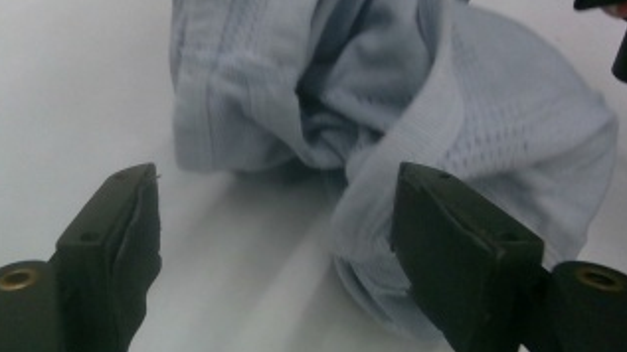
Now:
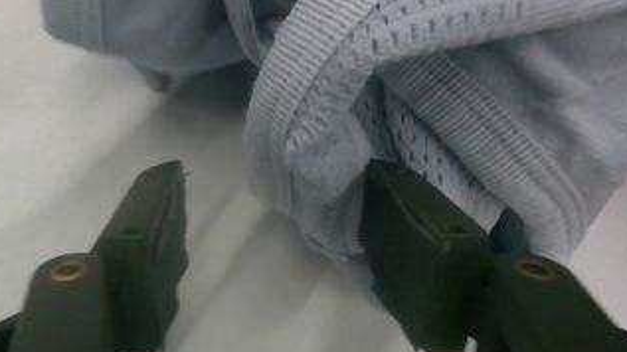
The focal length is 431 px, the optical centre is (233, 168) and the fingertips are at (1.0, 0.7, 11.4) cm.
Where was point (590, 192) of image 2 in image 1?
[564, 250]
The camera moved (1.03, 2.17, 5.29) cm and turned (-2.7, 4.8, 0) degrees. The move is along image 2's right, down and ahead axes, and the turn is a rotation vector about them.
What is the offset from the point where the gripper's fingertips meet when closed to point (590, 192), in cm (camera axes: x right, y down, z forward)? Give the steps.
Match in image 1: (564, 250)
Lens distortion: small
Without the rotation = (564, 250) rotated by (2.7, -4.8, 0) degrees = (508, 225)
Shift in x = 508 − 590 = -82 px
Pixels from centre = 508 − 233 = 275 px
Depth = (focal length × move right − pixels from centre × move ahead) / shift = (431 × 1.03 − 275 × 5.29) / (-82) = (443.93 − 1454.75) / (-82) = -1010.82 / (-82) = 12.3 cm
Right of the camera = (x − centre x) × depth / focal length = (590 − 233) × 12.3 / 431 = 10.2 cm
Down from the camera = (y − centre y) × depth / focal length = (192 − 168) × 12.3 / 431 = 0.7 cm
Offset = (right, down, depth) − fingertips = (10.2, 0.7, 12.3) − (1.0, 0.7, 11.4) = (9.2, 0.0, 0.9) cm
Would closing now pinch that exact spot? no
